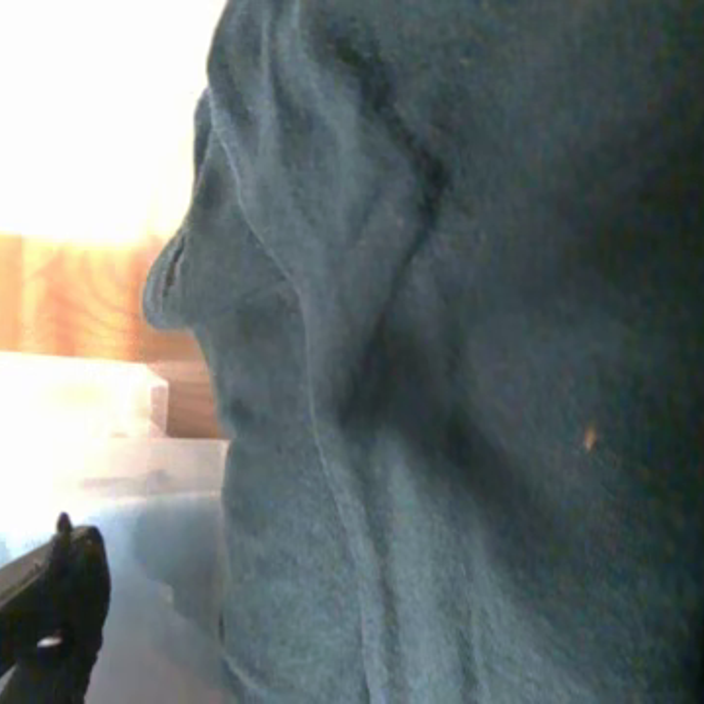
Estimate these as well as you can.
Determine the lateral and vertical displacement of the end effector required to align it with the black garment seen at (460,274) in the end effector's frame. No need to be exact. 0.01m right, 0.04m up.
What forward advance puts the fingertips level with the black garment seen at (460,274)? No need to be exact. 0.03m forward.
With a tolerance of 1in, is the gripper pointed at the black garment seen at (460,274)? No
